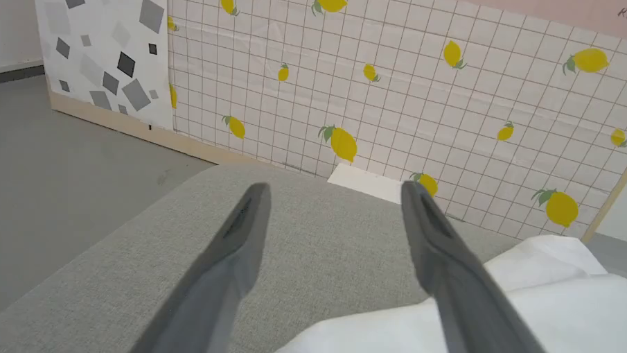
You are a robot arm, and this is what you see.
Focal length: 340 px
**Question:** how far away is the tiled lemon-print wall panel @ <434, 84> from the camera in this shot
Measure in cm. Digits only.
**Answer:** 82.6

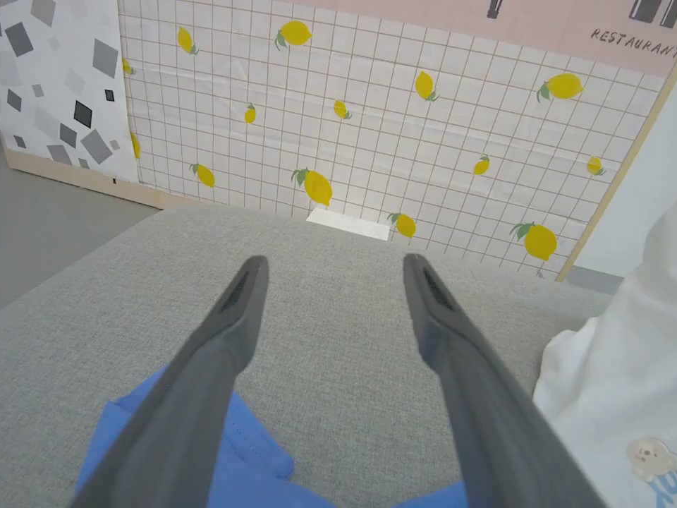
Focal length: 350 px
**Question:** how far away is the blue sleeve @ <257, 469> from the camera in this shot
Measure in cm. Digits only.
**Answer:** 18.5

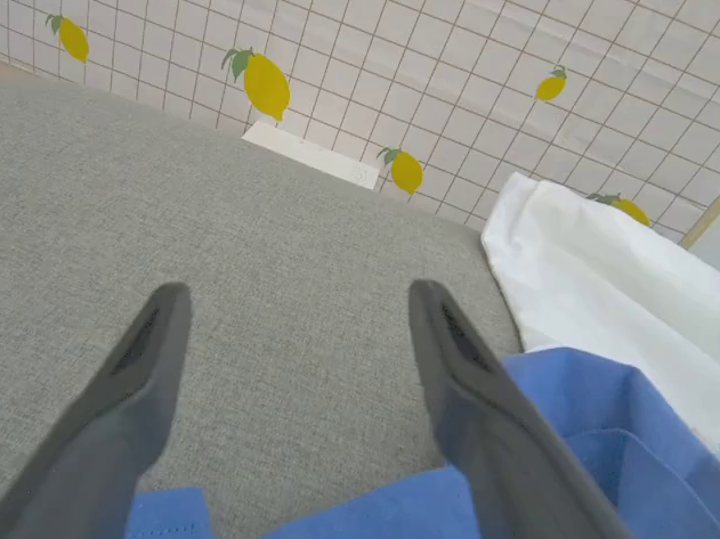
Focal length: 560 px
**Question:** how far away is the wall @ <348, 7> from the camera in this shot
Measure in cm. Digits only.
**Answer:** 79.3

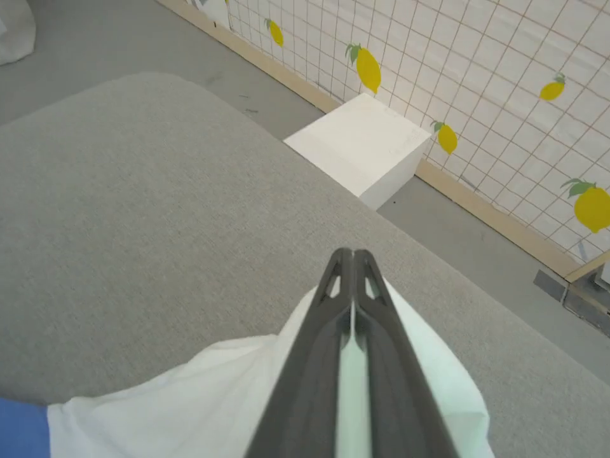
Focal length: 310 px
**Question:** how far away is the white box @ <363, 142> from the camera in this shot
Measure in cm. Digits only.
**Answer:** 71.8

